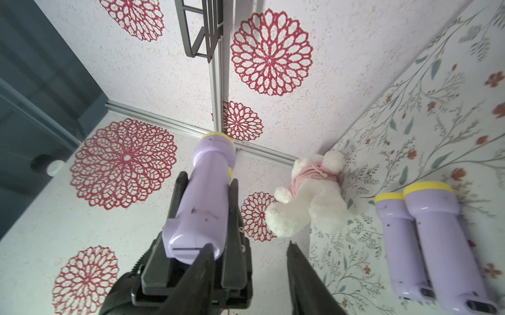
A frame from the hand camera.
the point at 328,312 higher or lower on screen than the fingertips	Lower.
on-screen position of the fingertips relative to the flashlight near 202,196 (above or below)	Below.
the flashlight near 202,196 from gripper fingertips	0.048 m.
